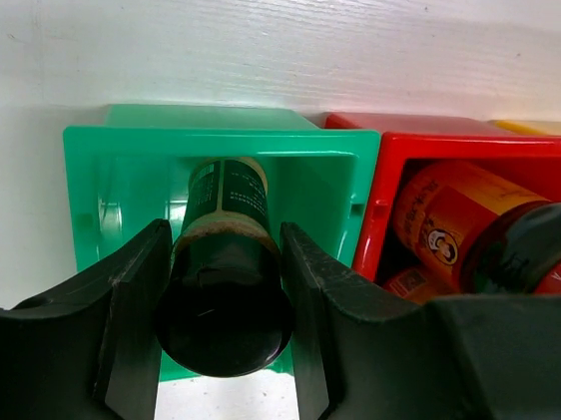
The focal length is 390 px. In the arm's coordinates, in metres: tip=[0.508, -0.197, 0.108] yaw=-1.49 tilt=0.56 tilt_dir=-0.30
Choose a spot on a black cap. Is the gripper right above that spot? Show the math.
Black cap: at (225, 310)
Going straight down, the gripper lands at: (229, 228)
Offset right in the picture ≈ -0.010 m
Offset up in the picture ≈ -0.002 m
Picture right, in the arm's axes = (cos(yaw), sin(yaw)) = (cos(-1.49), sin(-1.49)) = (0.081, -0.997)
Picture up, in the arm's axes = (-sin(yaw), cos(yaw)) = (0.997, 0.081)
Move = offset right × picture right + offset up × picture up = -0.010 × (0.081, -0.997) + (-0.002) × (0.997, 0.081) = (-0.003, 0.010) m
Target = tip + move = (0.508, -0.197) + (-0.003, 0.010) = (0.505, -0.187) m
Distance to move = √((-0.003)² + 0.010²) = 0.010 m
Lined up (within 0.02 m)? 0.010 < 0.02, so yes
